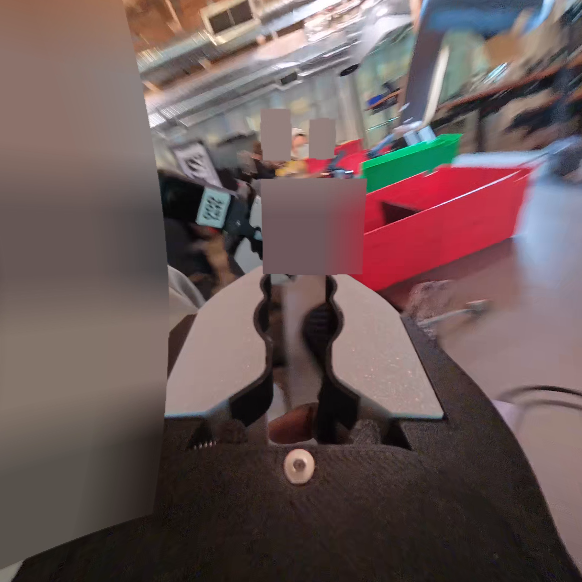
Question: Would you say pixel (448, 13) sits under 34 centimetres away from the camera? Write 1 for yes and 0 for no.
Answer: 0

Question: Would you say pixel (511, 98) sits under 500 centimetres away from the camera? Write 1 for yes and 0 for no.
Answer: 1

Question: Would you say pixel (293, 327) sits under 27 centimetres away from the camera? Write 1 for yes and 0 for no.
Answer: 0

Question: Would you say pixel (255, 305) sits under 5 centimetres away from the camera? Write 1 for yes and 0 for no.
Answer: 0

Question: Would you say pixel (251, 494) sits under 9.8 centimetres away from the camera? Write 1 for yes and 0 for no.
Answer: 1

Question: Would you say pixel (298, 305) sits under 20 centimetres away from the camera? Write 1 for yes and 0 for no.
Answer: 0

